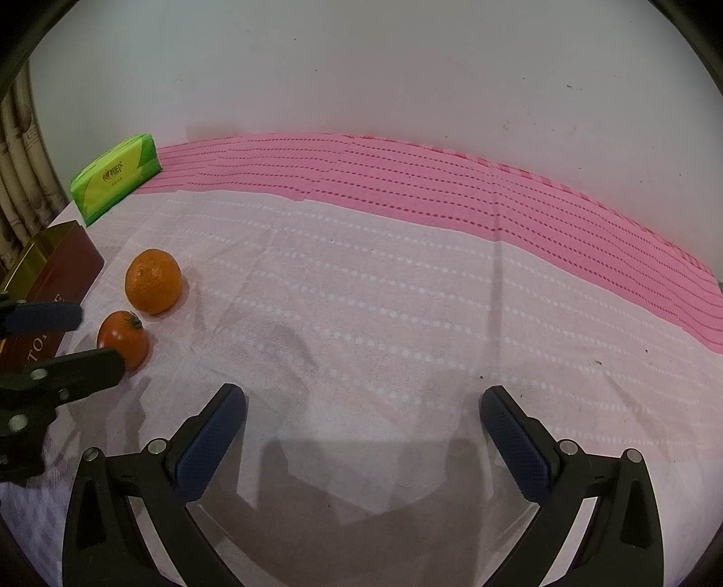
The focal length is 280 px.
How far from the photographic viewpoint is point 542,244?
0.173m

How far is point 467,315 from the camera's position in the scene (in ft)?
0.448

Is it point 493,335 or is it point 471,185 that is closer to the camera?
point 493,335

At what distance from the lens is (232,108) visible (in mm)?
279

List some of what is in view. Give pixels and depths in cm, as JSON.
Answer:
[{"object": "tablecloth", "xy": [406, 293], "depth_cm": 14.5}, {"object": "tomato", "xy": [124, 340], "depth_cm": 10.1}]

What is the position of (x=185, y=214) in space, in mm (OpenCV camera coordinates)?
(-153, -79, 196)

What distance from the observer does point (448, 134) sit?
24.8 cm

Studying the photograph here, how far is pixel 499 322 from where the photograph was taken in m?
0.133

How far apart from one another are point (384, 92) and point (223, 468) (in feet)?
1.103

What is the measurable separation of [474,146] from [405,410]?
0.277 metres

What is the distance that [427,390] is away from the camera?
11.4 cm

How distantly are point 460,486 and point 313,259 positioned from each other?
0.455ft

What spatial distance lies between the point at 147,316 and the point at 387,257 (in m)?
0.153

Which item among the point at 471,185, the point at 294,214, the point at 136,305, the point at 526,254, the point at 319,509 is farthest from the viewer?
the point at 471,185

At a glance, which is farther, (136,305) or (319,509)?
(136,305)

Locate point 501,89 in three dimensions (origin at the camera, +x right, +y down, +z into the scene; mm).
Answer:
(138, -215, 188)

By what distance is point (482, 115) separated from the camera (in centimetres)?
21.9

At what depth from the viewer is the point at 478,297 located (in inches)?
5.64
